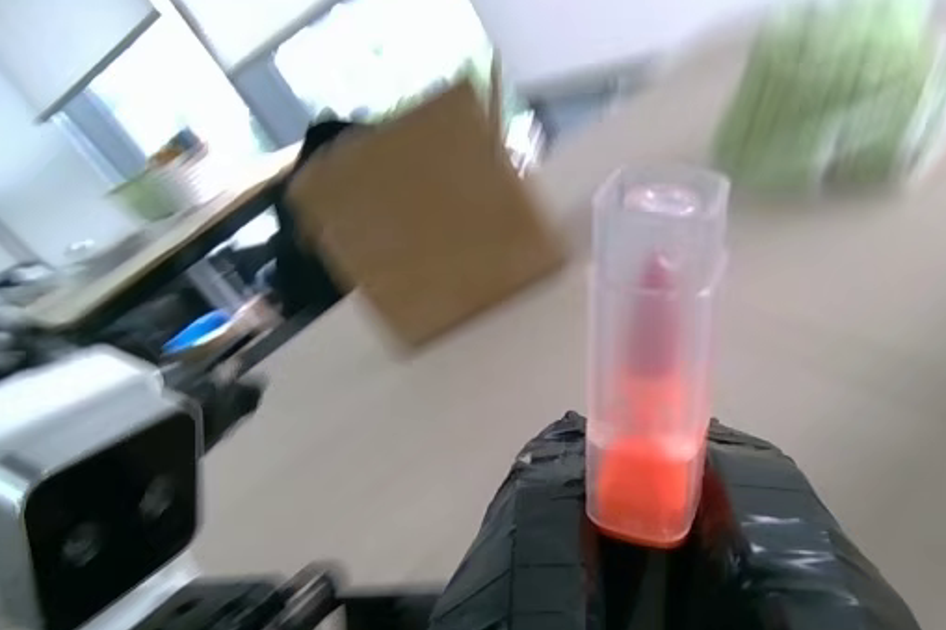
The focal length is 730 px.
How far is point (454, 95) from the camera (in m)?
0.438
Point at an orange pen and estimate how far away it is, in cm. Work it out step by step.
Pixel: (658, 346)
Edges: (644, 542), (663, 168)
Apparent span = sqrt((663 - 644)^2 + (542 - 168)^2) = 374 px
True span ≈ 3.4 cm
Depth = focal length * true span / apparent span = 730 * 3.4 / 374 = 6.6 cm
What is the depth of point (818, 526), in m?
0.065
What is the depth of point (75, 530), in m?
0.140
